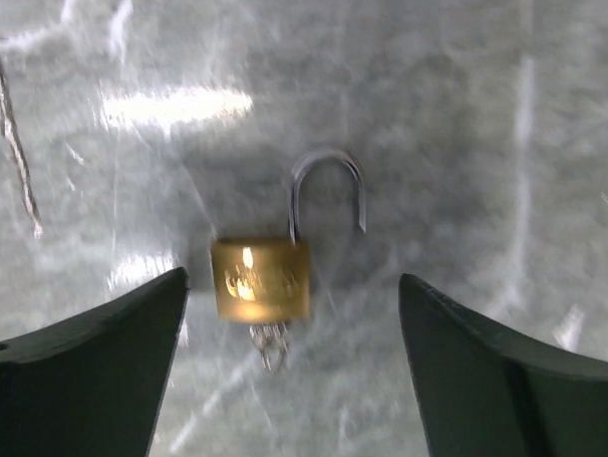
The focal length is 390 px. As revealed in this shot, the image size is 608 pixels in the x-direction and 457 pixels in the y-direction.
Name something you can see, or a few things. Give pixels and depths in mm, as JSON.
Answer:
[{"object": "brass padlock", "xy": [260, 282], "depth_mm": 146}]

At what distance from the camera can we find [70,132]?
0.454 feet

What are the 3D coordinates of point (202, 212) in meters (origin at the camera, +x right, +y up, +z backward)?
(-0.039, 0.006, -0.150)

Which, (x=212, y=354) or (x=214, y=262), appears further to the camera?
(x=212, y=354)

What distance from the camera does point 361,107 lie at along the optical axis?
0.140 metres

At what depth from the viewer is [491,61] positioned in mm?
137

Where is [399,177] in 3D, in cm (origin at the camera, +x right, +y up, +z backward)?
(3.6, 1.9, -14.9)

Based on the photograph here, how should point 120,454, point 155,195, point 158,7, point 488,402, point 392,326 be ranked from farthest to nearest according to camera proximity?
1. point 392,326
2. point 155,195
3. point 158,7
4. point 120,454
5. point 488,402

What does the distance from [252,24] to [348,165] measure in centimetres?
5.8

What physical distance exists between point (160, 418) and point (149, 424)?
7.6 centimetres

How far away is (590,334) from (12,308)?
25.5 cm

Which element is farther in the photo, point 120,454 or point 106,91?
point 106,91

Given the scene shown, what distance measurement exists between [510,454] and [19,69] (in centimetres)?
17.3

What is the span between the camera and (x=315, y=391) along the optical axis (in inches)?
7.17

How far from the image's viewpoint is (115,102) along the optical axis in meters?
0.136

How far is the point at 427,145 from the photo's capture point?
0.478 ft

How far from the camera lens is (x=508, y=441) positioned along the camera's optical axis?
0.222 ft

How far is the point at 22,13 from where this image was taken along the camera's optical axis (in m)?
0.126
